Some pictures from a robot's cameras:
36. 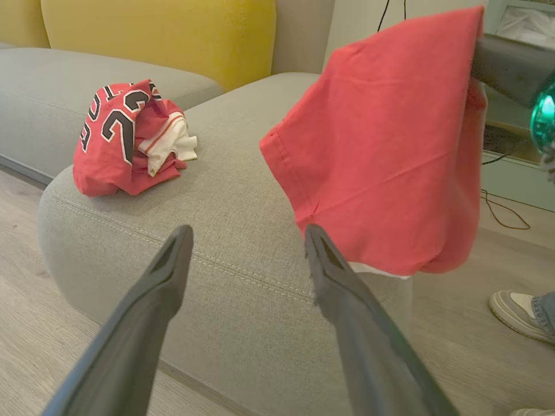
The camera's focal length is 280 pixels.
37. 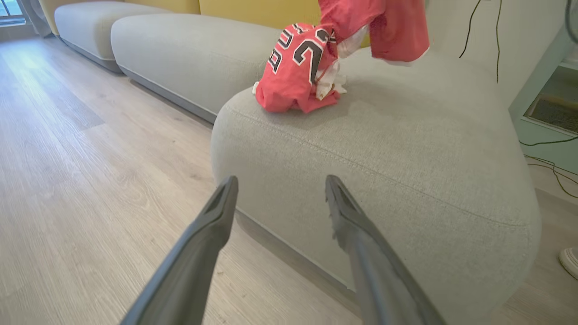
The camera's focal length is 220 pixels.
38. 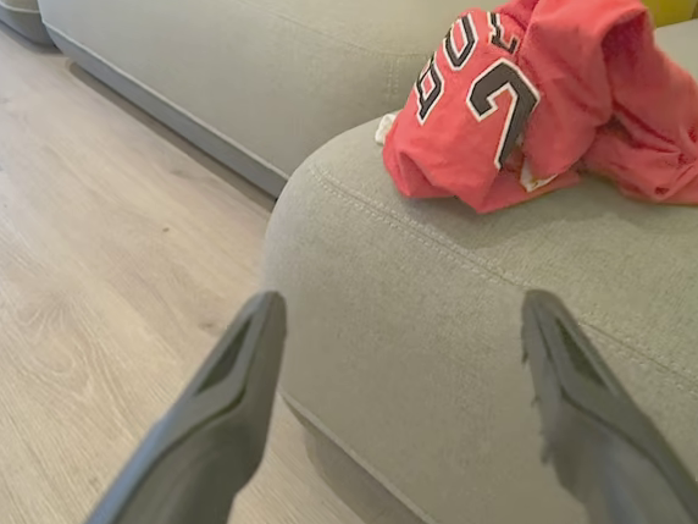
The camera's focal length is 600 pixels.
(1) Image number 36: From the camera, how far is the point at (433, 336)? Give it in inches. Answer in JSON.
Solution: {"value_in": 26.0}
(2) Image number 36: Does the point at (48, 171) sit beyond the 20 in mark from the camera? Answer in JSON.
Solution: {"value": true}
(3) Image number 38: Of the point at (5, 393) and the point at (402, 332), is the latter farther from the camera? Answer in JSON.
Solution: {"value": false}
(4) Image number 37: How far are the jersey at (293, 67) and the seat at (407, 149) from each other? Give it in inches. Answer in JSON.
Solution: {"value_in": 7.9}
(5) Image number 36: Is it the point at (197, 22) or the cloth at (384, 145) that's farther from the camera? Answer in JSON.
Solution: {"value": "point at (197, 22)"}
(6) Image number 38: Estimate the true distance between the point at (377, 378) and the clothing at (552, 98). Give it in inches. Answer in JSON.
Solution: {"value_in": 9.2}
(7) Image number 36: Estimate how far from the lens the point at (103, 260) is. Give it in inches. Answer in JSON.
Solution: {"value_in": 14.0}
